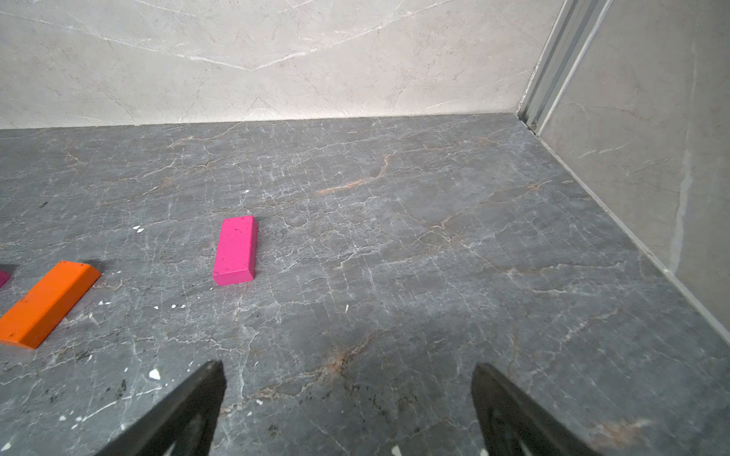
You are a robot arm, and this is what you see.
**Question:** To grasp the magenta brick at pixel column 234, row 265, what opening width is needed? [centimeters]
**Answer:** 3.2cm

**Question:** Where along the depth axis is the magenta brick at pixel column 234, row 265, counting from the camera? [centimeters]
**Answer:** 20.6cm

